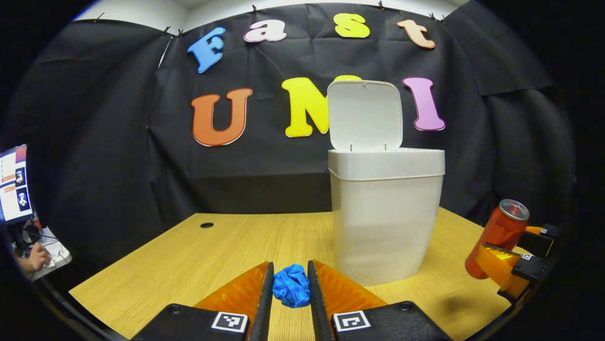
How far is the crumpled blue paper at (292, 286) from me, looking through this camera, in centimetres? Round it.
Approximately 11 cm

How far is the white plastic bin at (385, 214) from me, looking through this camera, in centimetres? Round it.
Approximately 27 cm

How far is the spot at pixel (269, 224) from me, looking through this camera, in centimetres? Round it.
Approximately 63 cm

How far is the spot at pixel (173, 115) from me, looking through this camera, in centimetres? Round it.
Approximately 73 cm

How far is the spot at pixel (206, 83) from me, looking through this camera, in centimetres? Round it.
Approximately 75 cm

